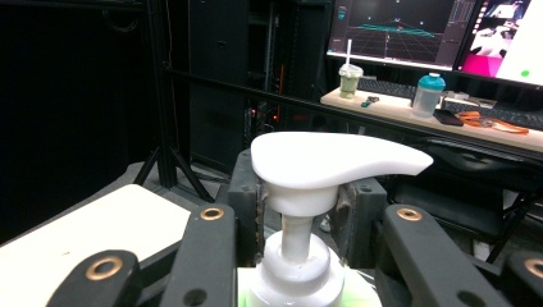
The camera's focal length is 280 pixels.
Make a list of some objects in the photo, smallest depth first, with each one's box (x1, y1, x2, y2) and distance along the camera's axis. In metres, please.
- orange pliers: [456, 111, 529, 134]; 1.022 m
- black keyboard: [442, 100, 543, 130]; 1.041 m
- black smartphone: [433, 109, 464, 127]; 1.044 m
- black office chair: [385, 137, 543, 264]; 1.114 m
- computer monitor: [457, 0, 543, 90]; 1.131 m
- plastic drink cup: [339, 64, 364, 98]; 1.169 m
- computer monitor: [327, 0, 476, 72]; 1.269 m
- black keyboard: [357, 78, 416, 100]; 1.388 m

